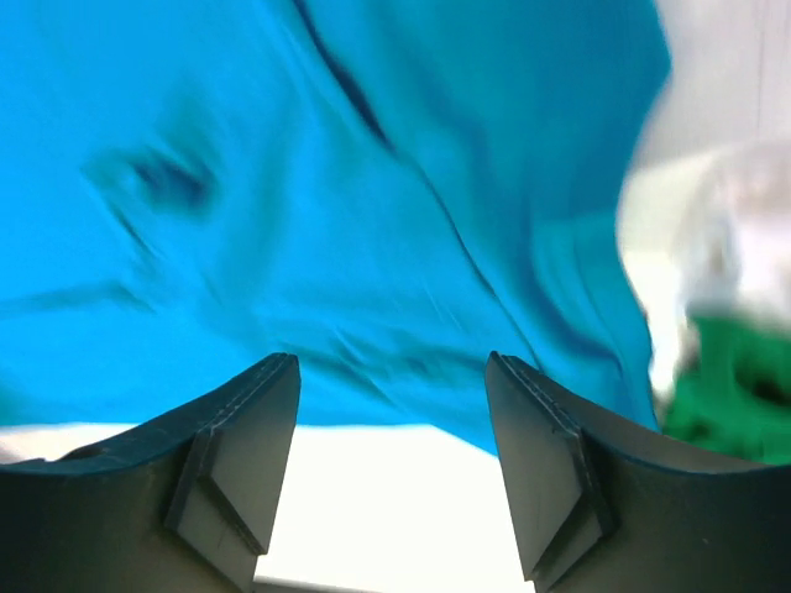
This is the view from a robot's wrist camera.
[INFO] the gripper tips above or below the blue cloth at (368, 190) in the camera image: below
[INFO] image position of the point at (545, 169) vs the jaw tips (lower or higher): higher
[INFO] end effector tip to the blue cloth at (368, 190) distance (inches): 3
